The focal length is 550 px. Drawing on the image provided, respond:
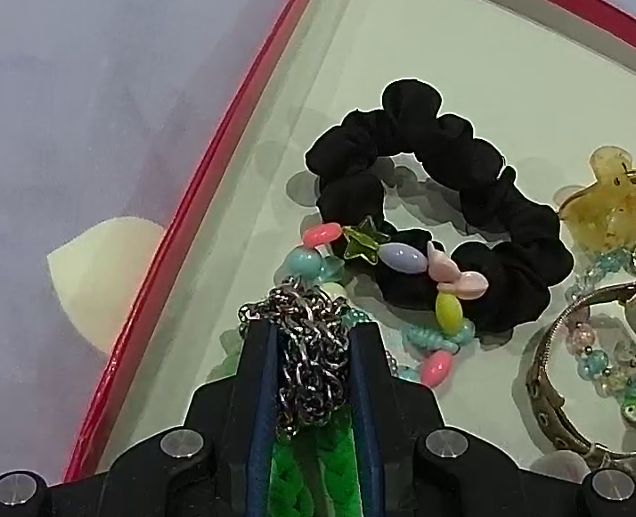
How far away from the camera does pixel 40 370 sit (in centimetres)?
12.2

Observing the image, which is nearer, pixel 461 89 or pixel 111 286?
pixel 111 286

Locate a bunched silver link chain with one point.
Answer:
(306, 336)

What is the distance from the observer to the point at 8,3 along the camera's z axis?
16.1 centimetres

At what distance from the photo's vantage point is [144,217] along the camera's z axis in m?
0.15

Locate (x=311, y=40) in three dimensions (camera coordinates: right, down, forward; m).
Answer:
(-0.002, -0.083, 0.199)

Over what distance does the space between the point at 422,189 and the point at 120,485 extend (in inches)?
5.41

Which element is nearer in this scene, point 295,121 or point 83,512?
point 83,512

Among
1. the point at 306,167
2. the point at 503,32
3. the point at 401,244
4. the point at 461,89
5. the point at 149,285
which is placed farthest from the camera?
the point at 503,32

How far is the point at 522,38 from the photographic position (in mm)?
239

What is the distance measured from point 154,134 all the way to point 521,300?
0.12 meters

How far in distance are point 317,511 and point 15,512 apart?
73mm

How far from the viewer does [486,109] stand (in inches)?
8.22

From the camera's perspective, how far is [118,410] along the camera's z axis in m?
0.12

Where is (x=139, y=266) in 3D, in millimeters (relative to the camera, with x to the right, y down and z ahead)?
(-47, 3, 141)

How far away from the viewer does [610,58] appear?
25.3 centimetres

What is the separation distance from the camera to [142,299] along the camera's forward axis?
0.12m

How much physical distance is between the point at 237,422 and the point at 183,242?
58mm
